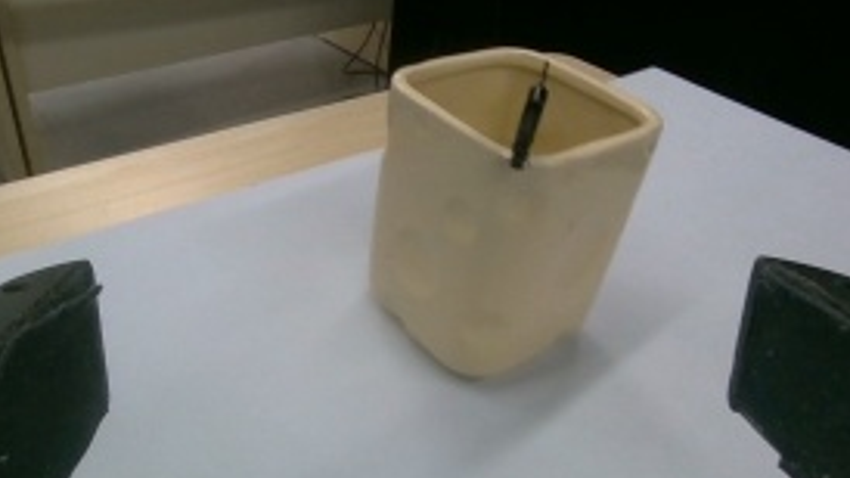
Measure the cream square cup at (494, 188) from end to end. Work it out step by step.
Real size ≈ 13.3 cm
Edges: (432, 353), (546, 54)
Size in pixels = √((546 - 432)² + (353 - 54)²) = 320 px
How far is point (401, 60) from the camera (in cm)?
148.3
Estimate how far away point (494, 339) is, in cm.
25.9
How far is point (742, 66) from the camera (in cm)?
94.0
